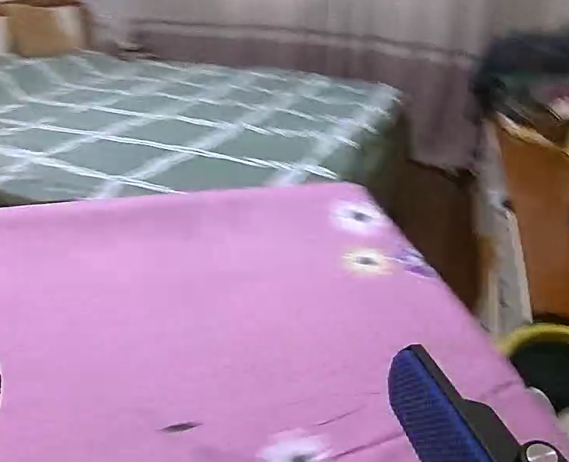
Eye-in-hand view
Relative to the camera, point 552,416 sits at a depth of 34.5 centimeters.
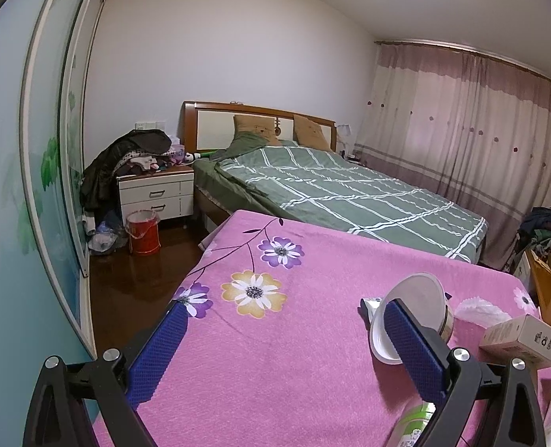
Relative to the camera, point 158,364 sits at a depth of 7.3 centimeters.
